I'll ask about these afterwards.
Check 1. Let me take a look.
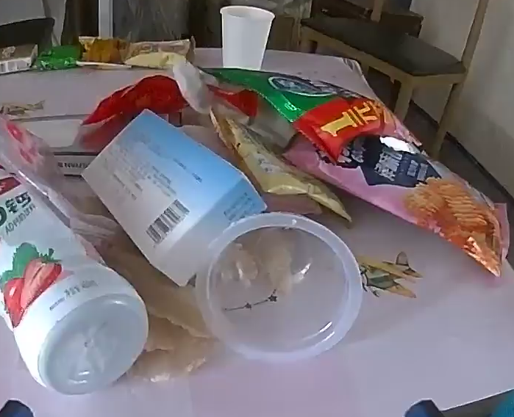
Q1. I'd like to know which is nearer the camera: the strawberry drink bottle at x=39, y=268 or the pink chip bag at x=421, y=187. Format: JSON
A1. {"estimate": "strawberry drink bottle"}

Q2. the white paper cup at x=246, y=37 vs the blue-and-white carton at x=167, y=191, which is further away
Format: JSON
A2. {"estimate": "white paper cup"}

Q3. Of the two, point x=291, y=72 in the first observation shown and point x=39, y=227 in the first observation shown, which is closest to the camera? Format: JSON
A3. {"estimate": "point x=39, y=227 in the first observation shown"}

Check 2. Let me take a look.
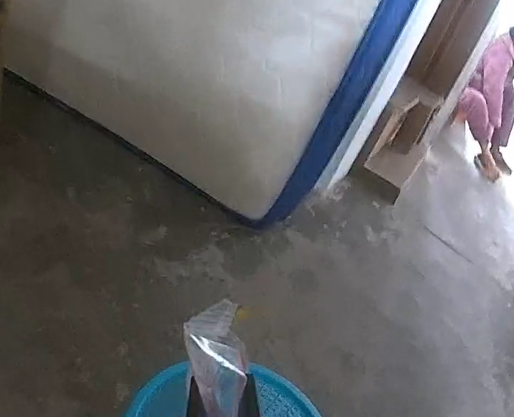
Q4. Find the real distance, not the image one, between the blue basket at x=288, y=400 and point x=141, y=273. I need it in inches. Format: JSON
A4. {"estimate_in": 17.6}

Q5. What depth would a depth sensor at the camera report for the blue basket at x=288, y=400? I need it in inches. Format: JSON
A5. {"estimate_in": 19.7}

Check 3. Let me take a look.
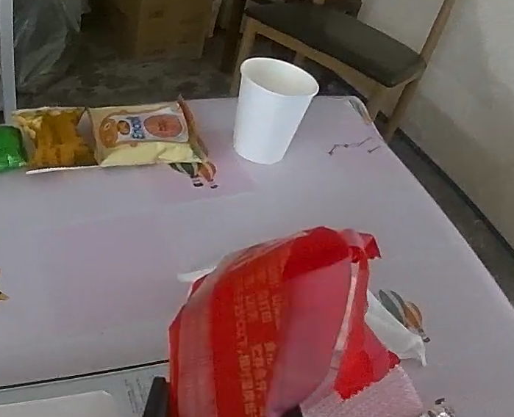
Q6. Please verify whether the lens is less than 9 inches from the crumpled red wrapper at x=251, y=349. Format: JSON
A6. {"estimate": true}

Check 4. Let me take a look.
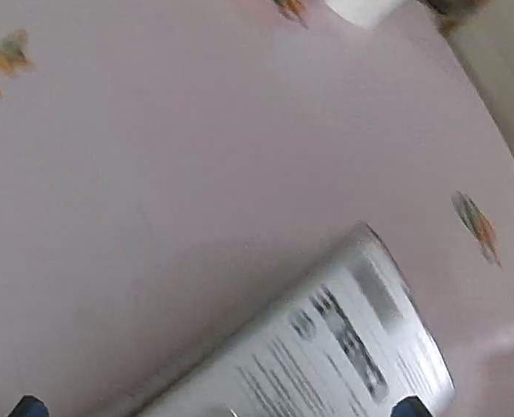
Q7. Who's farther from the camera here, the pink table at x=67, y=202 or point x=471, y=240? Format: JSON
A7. {"estimate": "point x=471, y=240"}

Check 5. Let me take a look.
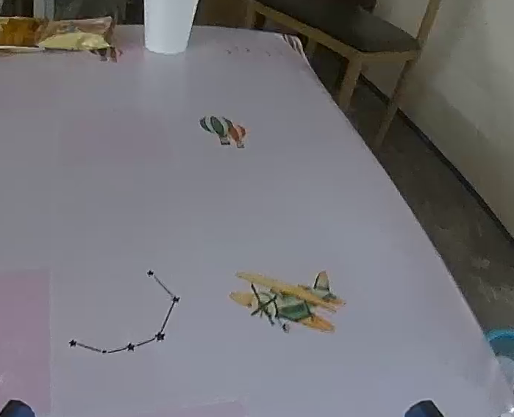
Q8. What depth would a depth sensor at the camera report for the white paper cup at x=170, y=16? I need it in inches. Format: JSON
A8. {"estimate_in": 19.5}

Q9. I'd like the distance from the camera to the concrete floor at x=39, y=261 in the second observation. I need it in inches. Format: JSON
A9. {"estimate_in": 30.4}

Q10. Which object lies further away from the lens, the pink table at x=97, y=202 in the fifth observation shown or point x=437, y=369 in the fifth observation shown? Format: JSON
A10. {"estimate": "pink table at x=97, y=202 in the fifth observation shown"}

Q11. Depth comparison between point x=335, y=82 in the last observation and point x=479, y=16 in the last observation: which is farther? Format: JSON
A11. {"estimate": "point x=335, y=82 in the last observation"}

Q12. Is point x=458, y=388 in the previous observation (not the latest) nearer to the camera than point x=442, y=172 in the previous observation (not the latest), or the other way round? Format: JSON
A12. {"estimate": "point x=458, y=388 in the previous observation (not the latest)"}

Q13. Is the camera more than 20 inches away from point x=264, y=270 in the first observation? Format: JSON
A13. {"estimate": false}

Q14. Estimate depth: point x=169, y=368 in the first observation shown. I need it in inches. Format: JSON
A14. {"estimate_in": 8.8}

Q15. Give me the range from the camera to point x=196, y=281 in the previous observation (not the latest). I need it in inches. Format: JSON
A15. {"estimate_in": 6.5}

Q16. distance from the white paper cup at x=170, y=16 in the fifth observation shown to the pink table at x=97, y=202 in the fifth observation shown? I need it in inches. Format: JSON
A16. {"estimate_in": 11.6}

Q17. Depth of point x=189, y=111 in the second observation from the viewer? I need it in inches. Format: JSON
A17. {"estimate_in": 41.1}

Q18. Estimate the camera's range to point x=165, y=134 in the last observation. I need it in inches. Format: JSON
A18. {"estimate_in": 15.2}

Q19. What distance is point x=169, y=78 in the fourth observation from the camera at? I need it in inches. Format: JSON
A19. {"estimate_in": 8.3}

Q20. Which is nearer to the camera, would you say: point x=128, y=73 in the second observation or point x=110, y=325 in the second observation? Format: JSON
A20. {"estimate": "point x=110, y=325 in the second observation"}

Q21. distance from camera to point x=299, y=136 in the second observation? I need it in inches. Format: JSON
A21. {"estimate_in": 37.8}

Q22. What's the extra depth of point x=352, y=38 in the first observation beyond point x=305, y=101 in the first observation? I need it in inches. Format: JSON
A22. {"estimate_in": 32.2}

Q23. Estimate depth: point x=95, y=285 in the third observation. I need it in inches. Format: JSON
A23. {"estimate_in": 11.1}

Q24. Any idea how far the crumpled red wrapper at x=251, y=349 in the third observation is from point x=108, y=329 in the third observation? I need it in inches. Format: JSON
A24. {"estimate_in": 7.6}

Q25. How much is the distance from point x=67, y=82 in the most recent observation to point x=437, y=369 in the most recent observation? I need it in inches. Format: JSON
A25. {"estimate_in": 16.8}

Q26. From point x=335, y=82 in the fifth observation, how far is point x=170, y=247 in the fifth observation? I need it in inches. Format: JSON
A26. {"estimate_in": 61.3}

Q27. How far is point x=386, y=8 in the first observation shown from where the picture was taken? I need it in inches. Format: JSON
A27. {"estimate_in": 58.3}

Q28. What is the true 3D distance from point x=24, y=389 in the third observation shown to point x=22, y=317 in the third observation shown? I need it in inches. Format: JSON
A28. {"estimate_in": 2.7}

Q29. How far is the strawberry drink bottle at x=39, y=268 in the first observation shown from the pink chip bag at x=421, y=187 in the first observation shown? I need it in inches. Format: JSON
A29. {"estimate_in": 11.5}

